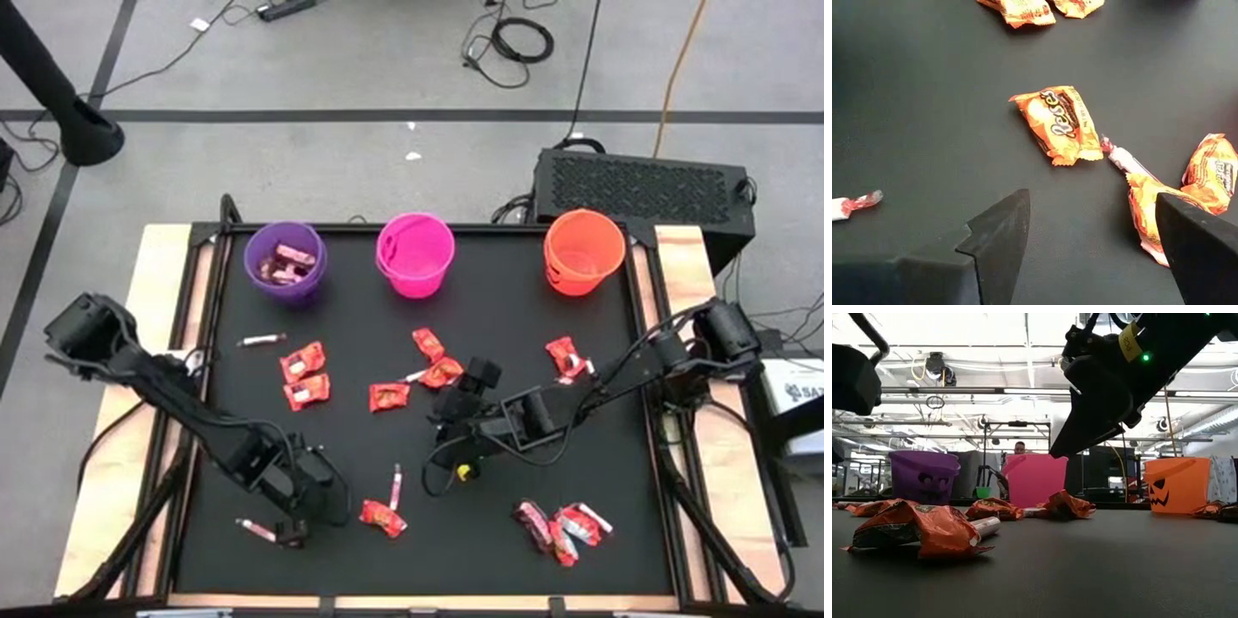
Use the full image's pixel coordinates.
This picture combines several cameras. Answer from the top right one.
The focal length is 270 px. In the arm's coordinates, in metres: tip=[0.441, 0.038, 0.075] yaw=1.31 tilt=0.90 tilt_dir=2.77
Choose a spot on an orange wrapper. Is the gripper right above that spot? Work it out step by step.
Orange wrapper: at (1058, 125)
Spot straight below the gripper: (1069, 243)
Gap right in the picture ≈ -0.011 m
Gap up in the picture ≈ 0.081 m
Picture right, in the arm's axes = (cos(yaw), sin(yaw)) = (cos(1.31), sin(1.31)) = (0.258, 0.966)
Picture up, in the arm's axes = (-sin(yaw), cos(yaw)) = (-0.966, 0.258)
Move = gap right · picture right + gap up · picture up = -0.011 · (0.258, 0.966) + 0.081 · (-0.966, 0.258) = (-0.081, 0.010) m
Goal = tip + move = (0.441, 0.038) + (-0.081, 0.010) = (0.360, 0.048) m
Length of the move = √((-0.081)² + 0.010²) = 0.082 m
Lined up (within 0.02 m)? 0.082 ≥ 0.02, so no
